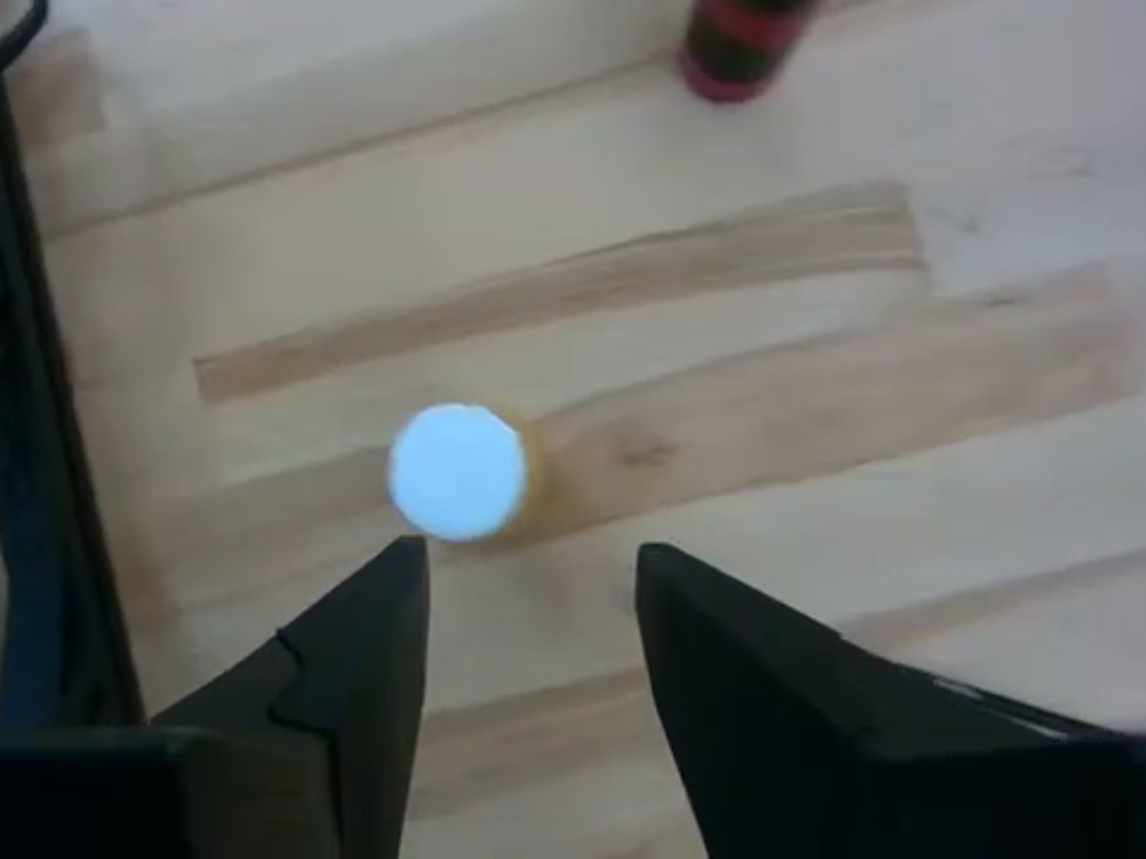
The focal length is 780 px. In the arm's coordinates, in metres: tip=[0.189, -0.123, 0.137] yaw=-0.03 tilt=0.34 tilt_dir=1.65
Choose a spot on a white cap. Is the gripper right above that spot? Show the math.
White cap: pixel (461, 471)
Where the gripper would land: (524, 531)
Error right in the picture ≈ -0.012 m
Error up in the picture ≈ 0.012 m
Picture right, in the arm's axes = (cos(yaw), sin(yaw)) = (cos(-0.03), sin(-0.03)) = (1.000, -0.030)
Picture up, in the arm's axes = (-sin(yaw), cos(yaw)) = (0.030, 1.000)
Move = error right × picture right + error up × picture up = -0.012 × (1.000, -0.030) + 0.012 × (0.030, 1.000) = (-0.012, 0.012) m
Target = tip + move = (0.189, -0.123) + (-0.012, 0.012) = (0.177, -0.111) m
Length of the move = √((-0.012)² + 0.012²) = 0.017 m
Lined up (within 0.02 m)? 0.017 < 0.02, so yes
